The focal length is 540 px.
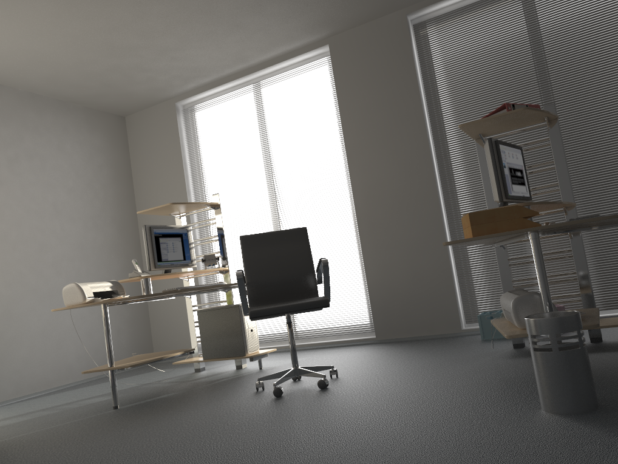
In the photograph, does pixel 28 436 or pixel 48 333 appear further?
pixel 48 333

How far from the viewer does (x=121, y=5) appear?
420 cm

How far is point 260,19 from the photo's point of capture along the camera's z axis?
4.74m

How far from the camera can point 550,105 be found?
355 centimetres

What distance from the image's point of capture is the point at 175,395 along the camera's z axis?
382 cm

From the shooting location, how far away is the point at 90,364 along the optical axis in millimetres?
5538

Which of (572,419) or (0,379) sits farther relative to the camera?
(0,379)

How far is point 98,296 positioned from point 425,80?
3.33m

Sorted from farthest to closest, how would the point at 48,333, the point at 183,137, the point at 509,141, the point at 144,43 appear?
the point at 183,137 → the point at 48,333 → the point at 144,43 → the point at 509,141

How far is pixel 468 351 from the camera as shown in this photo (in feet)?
12.5

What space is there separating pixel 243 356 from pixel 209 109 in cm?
299

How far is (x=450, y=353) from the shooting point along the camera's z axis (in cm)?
385

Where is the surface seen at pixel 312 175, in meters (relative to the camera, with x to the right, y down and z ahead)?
(0.03, -0.58, 5.56)

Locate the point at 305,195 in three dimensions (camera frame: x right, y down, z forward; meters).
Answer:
(-0.03, -0.38, 5.60)

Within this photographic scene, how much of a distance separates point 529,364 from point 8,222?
459 centimetres

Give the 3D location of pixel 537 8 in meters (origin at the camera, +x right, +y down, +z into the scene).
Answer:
(1.89, -1.85, 4.46)

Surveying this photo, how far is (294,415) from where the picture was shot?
2699mm

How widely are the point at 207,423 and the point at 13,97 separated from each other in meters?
4.16

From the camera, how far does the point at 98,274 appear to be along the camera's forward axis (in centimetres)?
582

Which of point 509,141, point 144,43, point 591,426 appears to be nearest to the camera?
point 591,426

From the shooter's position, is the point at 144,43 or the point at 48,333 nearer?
the point at 144,43

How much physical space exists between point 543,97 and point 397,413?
3.17 m

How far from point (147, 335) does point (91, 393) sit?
1.70 metres
